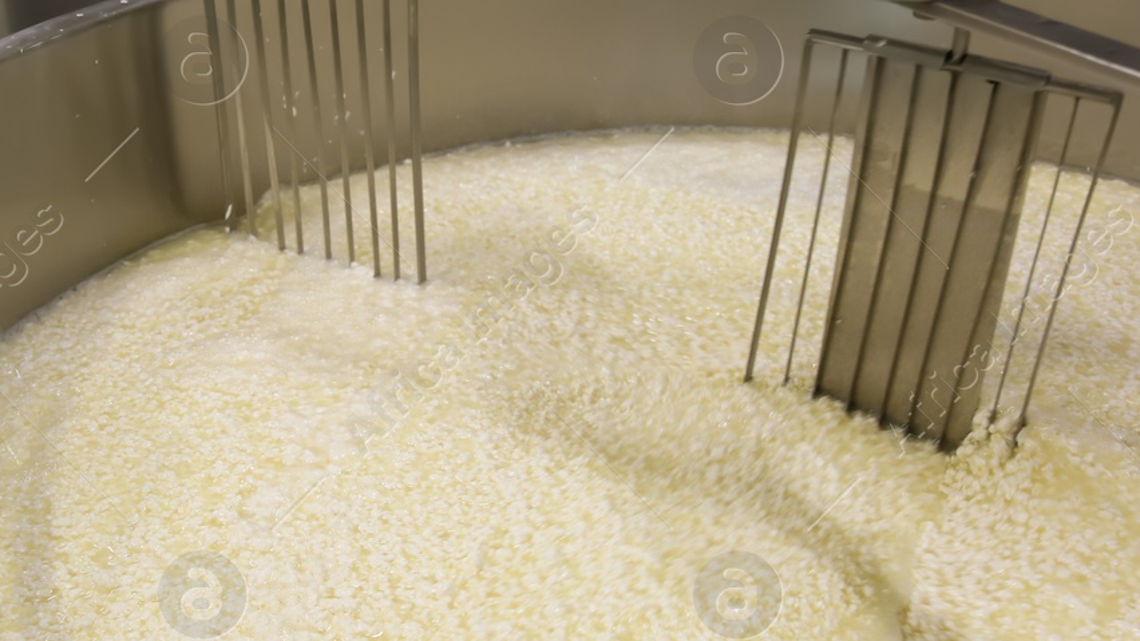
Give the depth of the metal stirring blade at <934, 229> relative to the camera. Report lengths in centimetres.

About 151 centimetres.

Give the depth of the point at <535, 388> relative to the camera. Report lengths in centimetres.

About 162 centimetres.

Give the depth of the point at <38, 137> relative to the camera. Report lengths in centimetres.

About 170 centimetres.

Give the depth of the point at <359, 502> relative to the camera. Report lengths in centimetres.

About 148 centimetres.

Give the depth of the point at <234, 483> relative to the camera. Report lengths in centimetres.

About 150 centimetres.

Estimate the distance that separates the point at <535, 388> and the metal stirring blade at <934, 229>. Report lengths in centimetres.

Best guess: 44 centimetres.

